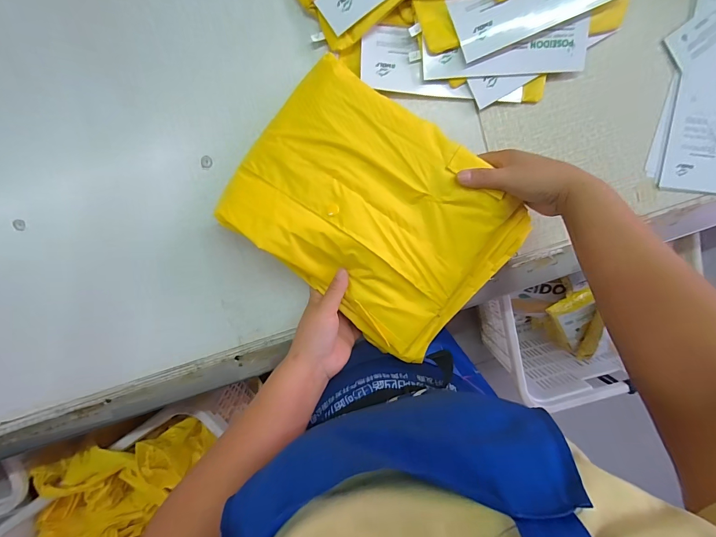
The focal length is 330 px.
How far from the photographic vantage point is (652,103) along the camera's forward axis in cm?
45.2

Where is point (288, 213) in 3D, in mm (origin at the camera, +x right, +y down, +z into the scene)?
(-77, -60, 369)

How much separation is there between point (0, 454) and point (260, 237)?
519 millimetres

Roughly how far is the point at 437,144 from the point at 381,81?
0.431ft

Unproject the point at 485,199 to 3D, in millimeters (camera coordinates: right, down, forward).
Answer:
(138, -75, 363)

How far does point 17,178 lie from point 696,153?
1.304 meters

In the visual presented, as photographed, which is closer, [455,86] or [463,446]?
[463,446]

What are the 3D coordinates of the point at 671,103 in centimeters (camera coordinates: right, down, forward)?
(42.1, -22.2, 45.1)

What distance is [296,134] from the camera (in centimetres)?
37.3

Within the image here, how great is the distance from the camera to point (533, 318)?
4.513 ft

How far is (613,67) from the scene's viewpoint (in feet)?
1.432

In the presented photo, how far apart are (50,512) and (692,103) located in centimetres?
175.6

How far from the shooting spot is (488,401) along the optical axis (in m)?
0.255

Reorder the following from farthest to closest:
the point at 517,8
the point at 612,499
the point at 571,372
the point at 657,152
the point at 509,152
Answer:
the point at 571,372, the point at 657,152, the point at 517,8, the point at 509,152, the point at 612,499

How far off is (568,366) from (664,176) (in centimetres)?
86.7

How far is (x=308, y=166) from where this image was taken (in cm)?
37.1

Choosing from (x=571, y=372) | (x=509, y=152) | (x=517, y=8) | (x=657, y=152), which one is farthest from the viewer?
(x=571, y=372)

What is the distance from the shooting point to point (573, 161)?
1.497 feet

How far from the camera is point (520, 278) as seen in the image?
525 mm

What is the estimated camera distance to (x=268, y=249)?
1.203ft

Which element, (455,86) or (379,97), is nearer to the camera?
(379,97)

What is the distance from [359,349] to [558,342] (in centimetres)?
114.6

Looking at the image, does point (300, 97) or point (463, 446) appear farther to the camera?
point (300, 97)
